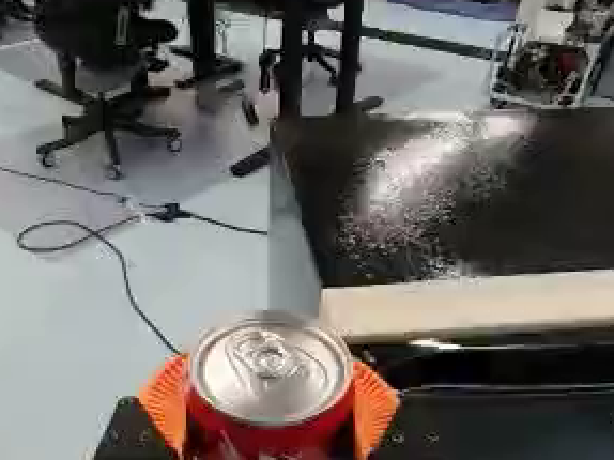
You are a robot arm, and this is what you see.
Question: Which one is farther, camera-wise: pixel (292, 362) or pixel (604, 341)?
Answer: pixel (604, 341)

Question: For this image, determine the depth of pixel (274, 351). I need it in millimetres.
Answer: 171

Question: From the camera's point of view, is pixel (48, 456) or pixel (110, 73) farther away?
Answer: pixel (110, 73)

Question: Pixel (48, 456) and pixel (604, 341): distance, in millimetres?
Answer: 1136

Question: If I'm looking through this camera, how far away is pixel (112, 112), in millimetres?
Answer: 2476

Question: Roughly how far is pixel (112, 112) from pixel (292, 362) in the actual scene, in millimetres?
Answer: 2559

